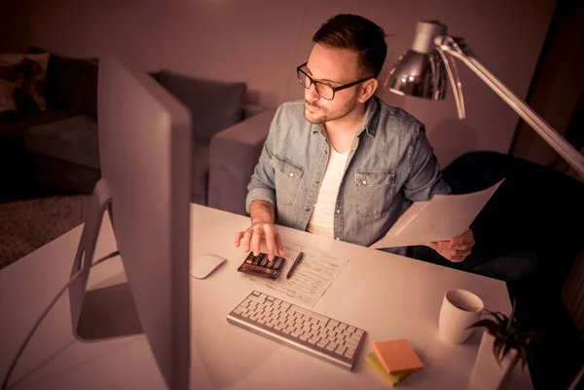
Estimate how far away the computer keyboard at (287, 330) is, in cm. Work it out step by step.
Edges: (239, 303), (359, 351)
Physical span ≈ 27.1 cm
Span in the image = sqrt((359 - 239)^2 + (351 - 303)^2) = 129 px
Focal length ≈ 410 px
Depth = focal length * physical span / span in the image = 410 * 27.1 / 129 = 86.1 cm
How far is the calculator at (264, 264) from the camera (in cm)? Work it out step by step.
Edges: (243, 261), (282, 269)
Physical span ≈ 10.0 cm
Span in the image = sqrt((282 - 243)^2 + (269 - 261)^2) = 40 px
Depth = focal length * physical span / span in the image = 410 * 10.0 / 40 = 102.5 cm
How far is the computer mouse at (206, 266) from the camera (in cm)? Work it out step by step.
Edges: (192, 277), (217, 254)
Physical span ≈ 8.6 cm
Span in the image = sqrt((217 - 192)^2 + (277 - 254)^2) = 34 px
Depth = focal length * physical span / span in the image = 410 * 8.6 / 34 = 103.7 cm
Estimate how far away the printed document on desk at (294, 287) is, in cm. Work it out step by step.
Edges: (242, 276), (347, 261)
Physical span ≈ 26.9 cm
Span in the image = sqrt((347 - 242)^2 + (276 - 261)^2) = 106 px
Depth = focal length * physical span / span in the image = 410 * 26.9 / 106 = 104.0 cm
